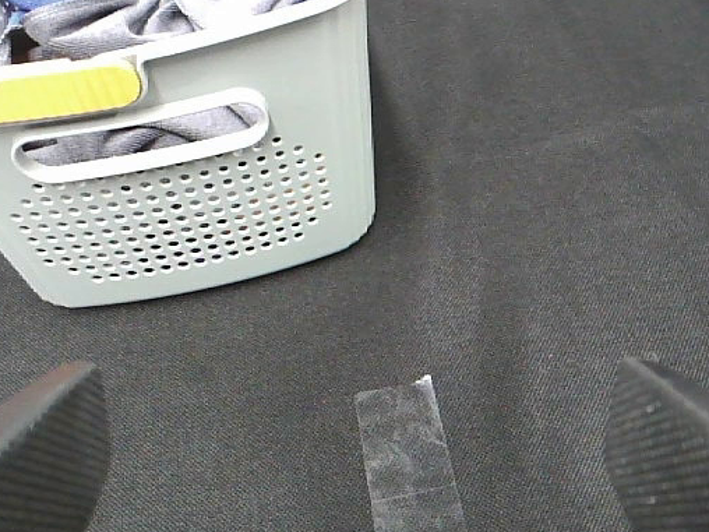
- How far sideways must you move the gripper to be aligned with the yellow strip? Report lengths in mm.
= left: 125
- vertical gripper-frame offset to the yellow strip? Report lengths in mm.
= up: 24
- Say the depth of the yellow strip. Report lengths in mm. Leave out the unit.
= 296
